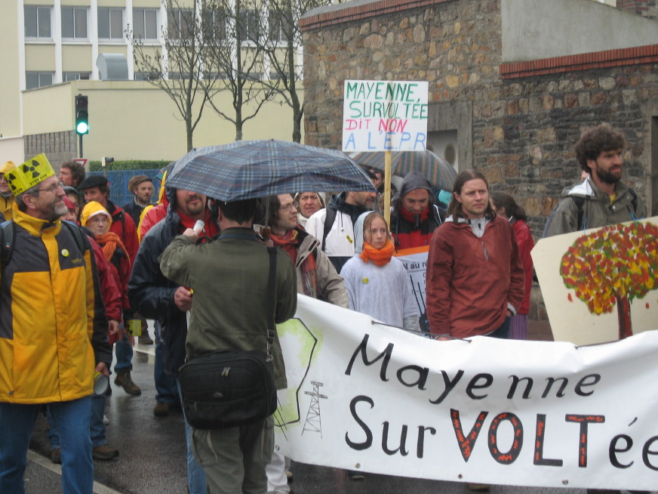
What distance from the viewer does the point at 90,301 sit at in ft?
17.7

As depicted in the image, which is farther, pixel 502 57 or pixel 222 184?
pixel 502 57

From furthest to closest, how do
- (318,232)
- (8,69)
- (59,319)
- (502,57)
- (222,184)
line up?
(8,69) → (502,57) → (318,232) → (59,319) → (222,184)

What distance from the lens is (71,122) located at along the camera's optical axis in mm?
43101

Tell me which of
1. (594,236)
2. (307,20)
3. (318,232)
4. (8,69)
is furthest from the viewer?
(8,69)

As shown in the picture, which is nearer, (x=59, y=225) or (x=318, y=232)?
(x=59, y=225)

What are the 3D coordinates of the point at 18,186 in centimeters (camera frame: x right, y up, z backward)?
(-154, 30, -521)

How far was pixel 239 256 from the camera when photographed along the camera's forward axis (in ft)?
14.9

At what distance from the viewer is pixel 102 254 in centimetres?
622

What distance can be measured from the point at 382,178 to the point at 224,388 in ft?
22.0

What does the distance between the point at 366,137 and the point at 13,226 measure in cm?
443

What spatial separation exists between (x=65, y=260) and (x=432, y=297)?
233 cm

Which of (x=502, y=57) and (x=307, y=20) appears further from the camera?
(x=307, y=20)

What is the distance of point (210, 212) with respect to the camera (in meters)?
5.14

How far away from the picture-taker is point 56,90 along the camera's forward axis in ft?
146

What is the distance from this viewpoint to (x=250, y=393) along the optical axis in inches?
174

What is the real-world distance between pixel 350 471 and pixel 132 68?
58001 millimetres

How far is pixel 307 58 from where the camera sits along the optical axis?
61.3ft

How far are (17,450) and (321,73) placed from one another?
549 inches

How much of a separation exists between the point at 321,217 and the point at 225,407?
429 centimetres

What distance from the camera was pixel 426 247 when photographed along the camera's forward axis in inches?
324

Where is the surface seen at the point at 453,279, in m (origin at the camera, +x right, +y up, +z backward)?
(0.77, -0.20, -6.46)

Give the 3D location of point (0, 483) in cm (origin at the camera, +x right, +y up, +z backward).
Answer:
(-163, -118, -521)
